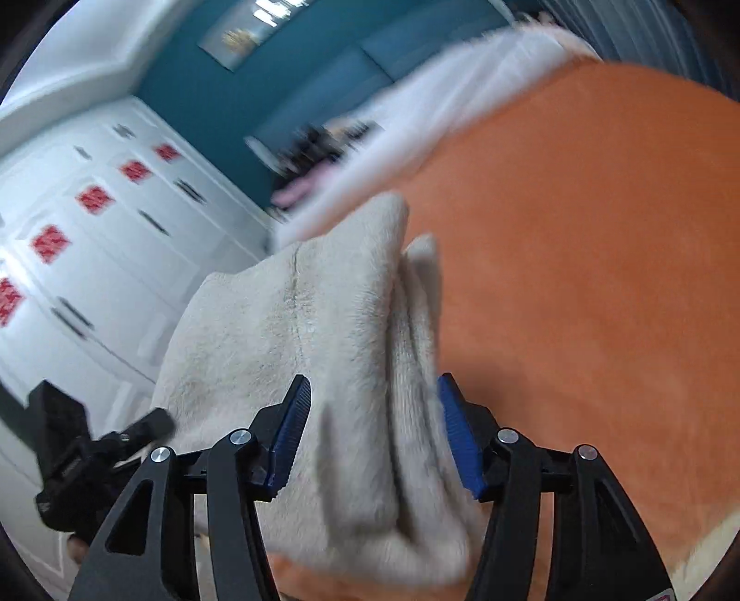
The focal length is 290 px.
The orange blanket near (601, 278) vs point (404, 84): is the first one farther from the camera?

no

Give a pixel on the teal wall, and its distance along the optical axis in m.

(222, 93), 1.5 m

